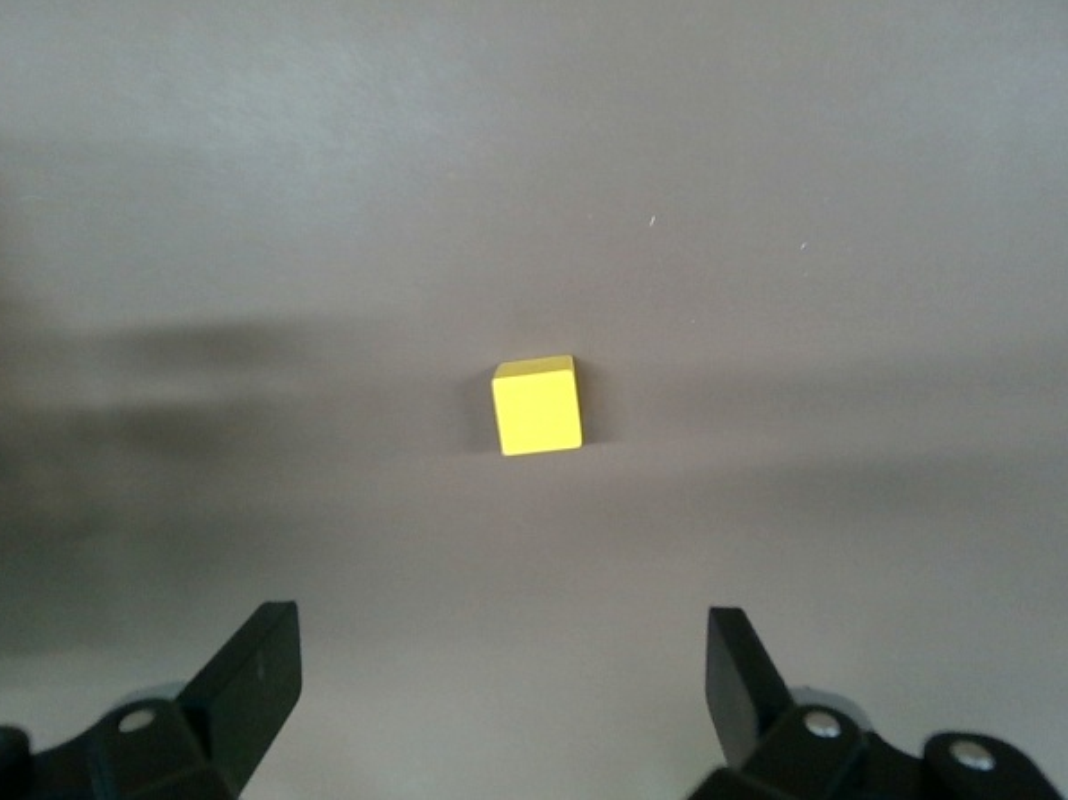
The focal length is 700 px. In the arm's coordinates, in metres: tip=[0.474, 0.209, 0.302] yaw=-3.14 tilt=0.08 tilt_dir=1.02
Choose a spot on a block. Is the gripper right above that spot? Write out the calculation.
Block: at (537, 406)
Going straight down, the gripper lands at: (551, 392)
Gap right in the picture: about -0.008 m
Gap up in the picture: about -0.008 m
Picture right, in the arm's axes = (cos(yaw), sin(yaw)) = (cos(-3.14), sin(-3.14)) = (-1.000, -0.002)
Picture up, in the arm's axes = (-sin(yaw), cos(yaw)) = (0.002, -1.000)
Move = gap right * picture right + gap up * picture up = -0.008 * (-1.000, -0.002) + (-0.008) * (0.002, -1.000) = (0.008, 0.008) m
Target = tip + move = (0.474, 0.209) + (0.008, 0.008) = (0.482, 0.217) m
Distance to move = sqrt(0.008^2 + 0.008^2) = 0.011 m
Lined up (within 0.02 m)? 0.011 < 0.02, so yes
